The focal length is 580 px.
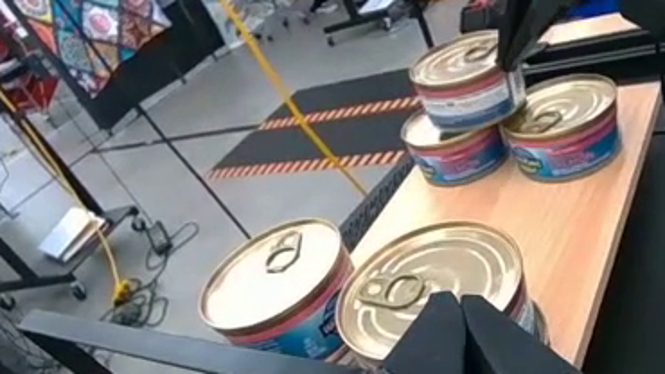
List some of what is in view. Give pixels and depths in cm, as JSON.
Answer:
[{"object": "single tin", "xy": [563, 126], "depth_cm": 39.9}]

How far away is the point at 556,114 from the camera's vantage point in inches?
16.45

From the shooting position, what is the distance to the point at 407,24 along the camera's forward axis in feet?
13.447

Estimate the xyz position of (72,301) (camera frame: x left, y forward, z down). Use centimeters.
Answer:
(117.3, 276.4, 52.5)

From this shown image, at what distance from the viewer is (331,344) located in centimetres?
30.9

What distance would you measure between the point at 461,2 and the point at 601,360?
371.2cm

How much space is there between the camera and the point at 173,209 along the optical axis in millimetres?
3193

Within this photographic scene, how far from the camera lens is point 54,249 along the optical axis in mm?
2972

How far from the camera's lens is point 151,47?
5.635 meters

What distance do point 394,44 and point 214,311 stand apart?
376.9 cm

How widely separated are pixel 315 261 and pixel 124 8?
585.8 cm

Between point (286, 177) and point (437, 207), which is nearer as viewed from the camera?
point (437, 207)

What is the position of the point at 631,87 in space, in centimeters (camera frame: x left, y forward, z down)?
(-25.6, 47.8, -8.6)

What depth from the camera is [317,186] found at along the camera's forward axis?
8.763 ft

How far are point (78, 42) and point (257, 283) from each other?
557.5cm

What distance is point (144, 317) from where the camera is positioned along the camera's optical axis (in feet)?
7.809

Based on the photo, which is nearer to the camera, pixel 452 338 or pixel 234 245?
pixel 452 338

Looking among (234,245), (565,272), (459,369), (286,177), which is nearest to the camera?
(459,369)
